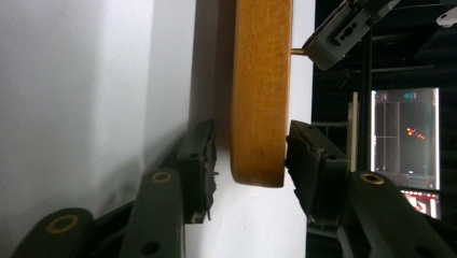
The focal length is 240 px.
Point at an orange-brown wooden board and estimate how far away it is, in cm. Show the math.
Position in the image: (264, 16)
Opposite edges: (232, 91), (288, 93)
Apparent size = √((288 - 232)² + (93 - 91)²) = 56 px
True size ≈ 1.8 cm
Distance from the camera = focal length · true size / apparent size = 240 · 1.8 / 56 = 7.7 cm
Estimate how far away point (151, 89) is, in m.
0.08
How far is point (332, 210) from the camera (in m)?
0.07
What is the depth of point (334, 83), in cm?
169.9
